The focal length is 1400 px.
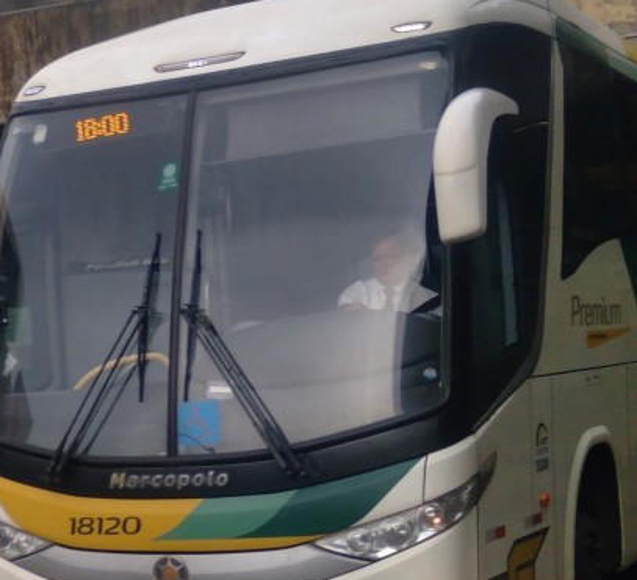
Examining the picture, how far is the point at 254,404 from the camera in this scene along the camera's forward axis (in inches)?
224

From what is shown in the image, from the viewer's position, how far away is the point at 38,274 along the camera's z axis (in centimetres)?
647

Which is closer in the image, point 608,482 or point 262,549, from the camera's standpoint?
point 262,549

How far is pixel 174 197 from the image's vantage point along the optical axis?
6186 mm

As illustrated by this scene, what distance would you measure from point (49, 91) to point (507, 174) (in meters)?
2.27

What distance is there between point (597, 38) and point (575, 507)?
108 inches

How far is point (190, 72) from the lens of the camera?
252 inches

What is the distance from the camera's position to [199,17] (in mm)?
7138

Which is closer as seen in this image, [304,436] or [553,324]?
[304,436]

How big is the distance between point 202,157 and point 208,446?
1310 mm

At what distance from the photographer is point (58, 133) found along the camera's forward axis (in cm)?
667

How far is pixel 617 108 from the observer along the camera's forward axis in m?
8.02

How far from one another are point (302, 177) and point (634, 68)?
3.35m

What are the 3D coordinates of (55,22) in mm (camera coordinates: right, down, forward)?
(-2263, -2304, 12195)

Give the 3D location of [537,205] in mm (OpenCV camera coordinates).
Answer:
(1035, -399, 6590)

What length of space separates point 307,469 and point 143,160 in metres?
1.69

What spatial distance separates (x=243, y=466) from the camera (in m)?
5.66

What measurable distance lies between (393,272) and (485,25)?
127 centimetres

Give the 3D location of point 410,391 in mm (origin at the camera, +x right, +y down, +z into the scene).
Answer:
(373, 411, 5626)

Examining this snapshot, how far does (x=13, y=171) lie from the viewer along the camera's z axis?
6.75 metres
